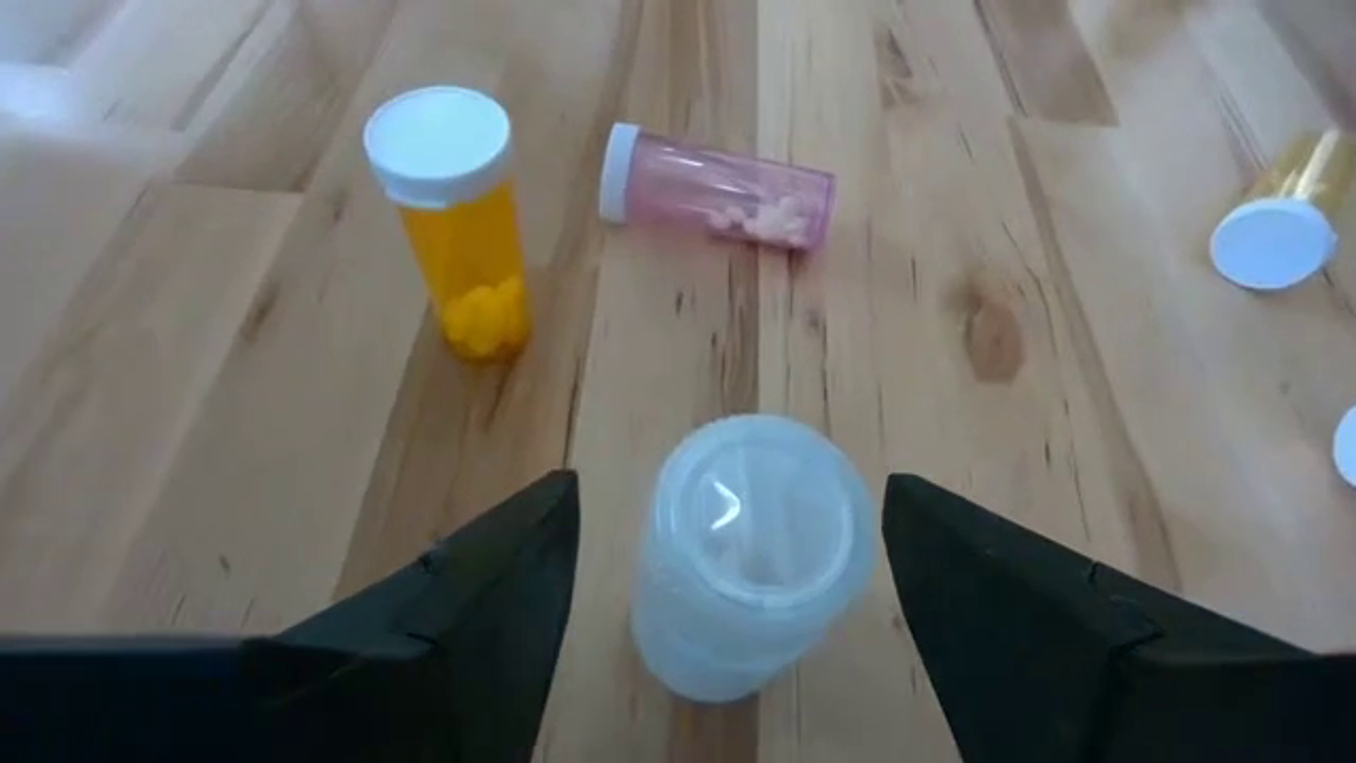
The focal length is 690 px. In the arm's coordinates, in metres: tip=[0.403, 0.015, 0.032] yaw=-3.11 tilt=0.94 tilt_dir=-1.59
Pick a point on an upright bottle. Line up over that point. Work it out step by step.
Upright bottle: pixel (746, 554)
Where the gripper would land: (745, 507)
Gap right in the picture ≈ -0.001 m
Gap up in the picture ≈ -0.011 m
Picture right, in the arm's axes = (cos(yaw), sin(yaw)) = (cos(-3.11), sin(-3.11)) = (-1.000, -0.032)
Picture up, in the arm's axes = (-sin(yaw), cos(yaw)) = (0.032, -1.000)
Move = gap right * picture right + gap up * picture up = -0.001 * (-1.000, -0.032) + (-0.011) * (0.032, -1.000) = (0.001, 0.011) m
Goal = tip + move = (0.403, 0.015) + (0.001, 0.011) = (0.404, 0.026) m
Length of the move = sqrt(0.001^2 + 0.011^2) = 0.011 m
Lined up to begin with (within 0.02 m)? 0.011 < 0.02, so yes
